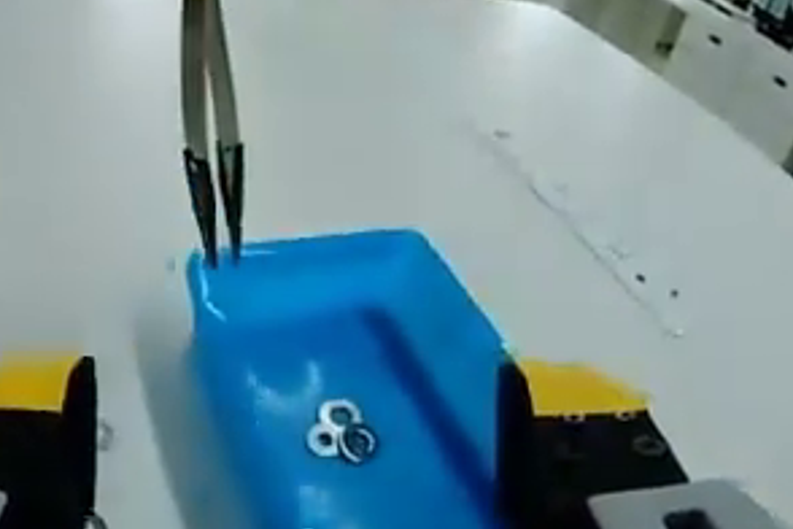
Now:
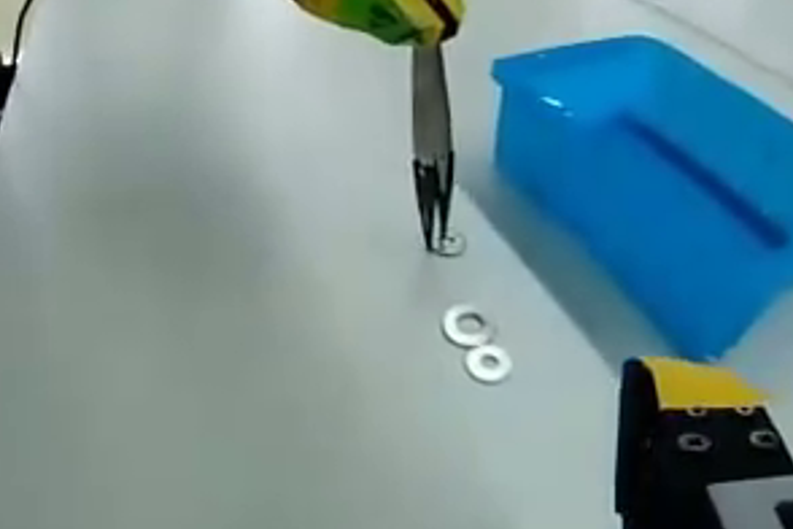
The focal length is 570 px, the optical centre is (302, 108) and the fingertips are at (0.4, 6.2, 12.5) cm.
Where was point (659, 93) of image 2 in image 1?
[410, 294]
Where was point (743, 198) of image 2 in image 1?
[465, 438]
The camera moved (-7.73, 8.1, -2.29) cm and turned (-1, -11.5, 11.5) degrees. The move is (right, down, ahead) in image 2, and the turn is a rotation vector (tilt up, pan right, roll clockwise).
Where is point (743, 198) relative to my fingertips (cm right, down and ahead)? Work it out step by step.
Same point in image 1: (465, 438)
Lens distortion: too large to triangulate
Depth ≈ 22.3 cm
Right of the camera ≈ 22.3 cm
Down from the camera ≈ 4.6 cm
From the fingertips = (right, down, depth) - fingertips = (22.3, 4.6, 22.3) - (0.4, 6.2, 12.5) = (21.9, -1.6, 9.8) cm
Is that point where the fingertips would close? no
